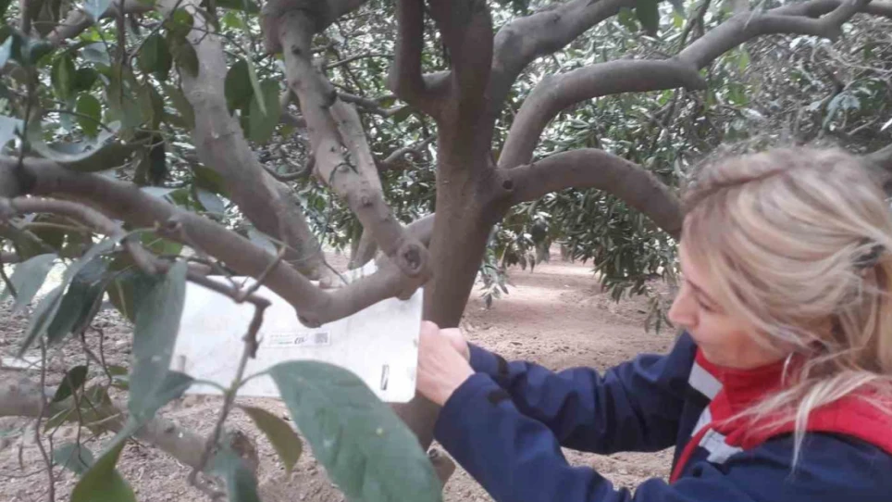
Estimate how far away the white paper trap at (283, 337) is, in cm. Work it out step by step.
Edges: (175, 339), (416, 345)
Actual size: about 24.5 cm
Apparent size = sqrt((416 - 175)^2 + (345 - 339)^2) = 241 px
Focal length: about 820 px
Depth = focal length * actual size / apparent size = 820 * 24.5 / 241 = 83.4 cm
